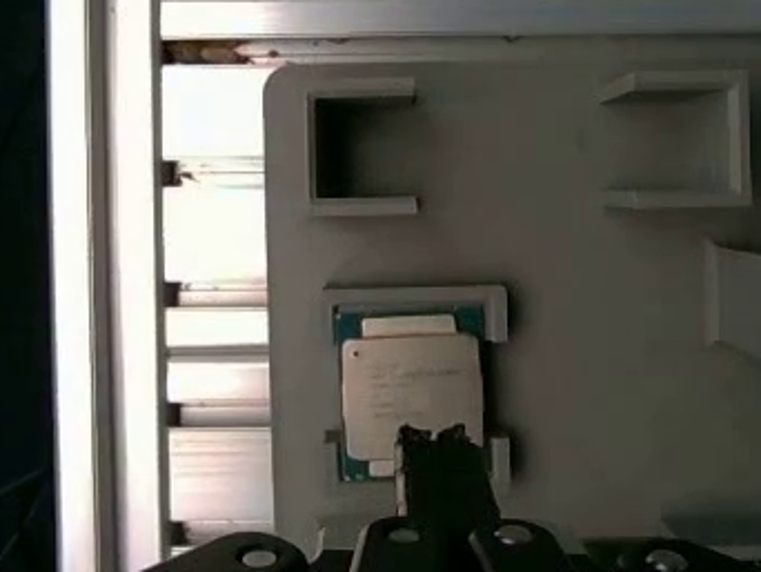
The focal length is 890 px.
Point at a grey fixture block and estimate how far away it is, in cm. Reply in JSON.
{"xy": [693, 112], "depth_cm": 27.9}
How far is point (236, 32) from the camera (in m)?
0.29
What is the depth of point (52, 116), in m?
0.29
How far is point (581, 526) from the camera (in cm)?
28.5
